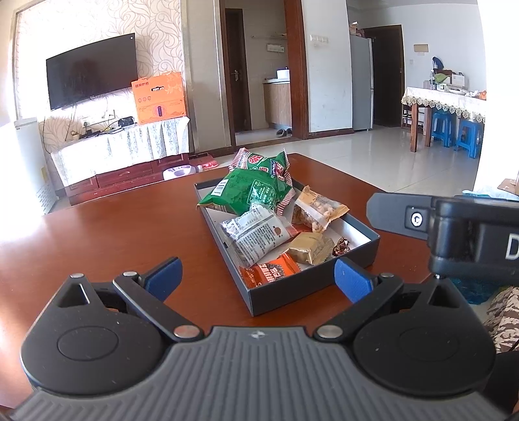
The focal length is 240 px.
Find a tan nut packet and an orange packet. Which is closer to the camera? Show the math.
Tan nut packet: pixel (314, 211), depth: about 33.2 cm
Orange packet: pixel (283, 266), depth: about 26.4 cm
Depths: 26.4 < 33.2
Answer: orange packet
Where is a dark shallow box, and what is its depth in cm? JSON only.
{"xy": [263, 299], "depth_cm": 22.5}
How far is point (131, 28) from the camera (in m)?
1.61
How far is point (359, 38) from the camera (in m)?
2.67
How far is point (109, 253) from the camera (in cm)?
33.9
